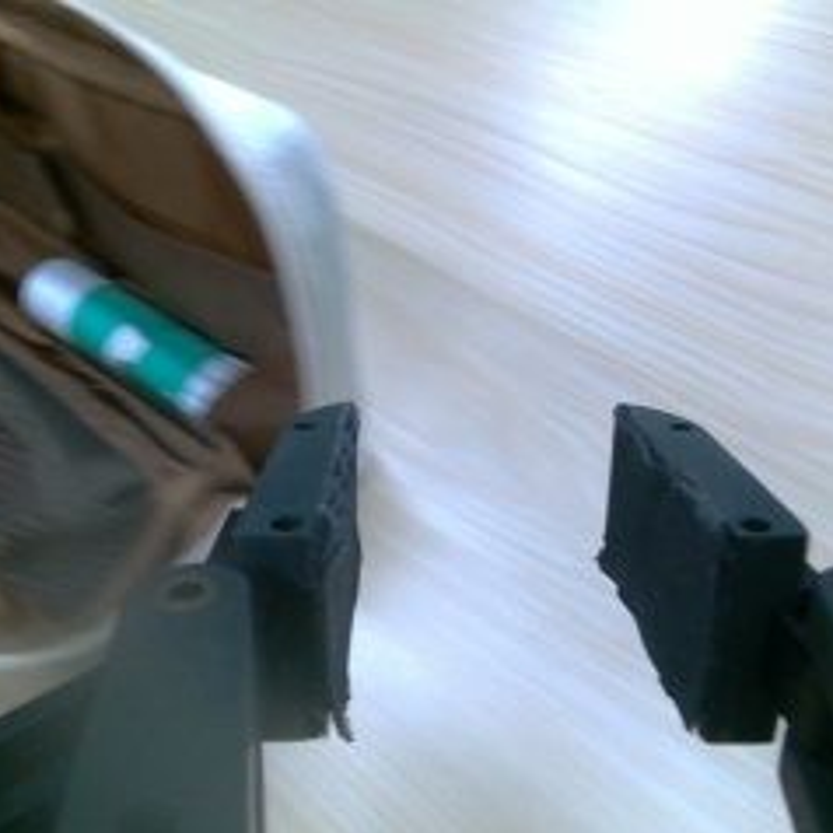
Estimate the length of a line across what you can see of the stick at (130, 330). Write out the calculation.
Physical size ≈ 2.2 cm
Opposite edges: (108, 368), (146, 305)
Apparent size = √((146 − 108)² + (368 − 305)²) = 74 px
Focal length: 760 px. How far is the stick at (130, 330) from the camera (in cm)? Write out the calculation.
Depth = focal length × physical size ÷ apparent size = 760 × 2.2 ÷ 74 = 22.6 cm
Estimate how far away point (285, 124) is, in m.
0.157
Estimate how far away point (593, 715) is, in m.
0.179
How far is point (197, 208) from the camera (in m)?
0.201
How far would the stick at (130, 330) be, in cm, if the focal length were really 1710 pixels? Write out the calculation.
Depth = focal length × physical size ÷ apparent size = 1710 × 2.2 ÷ 74 = 50.8 cm
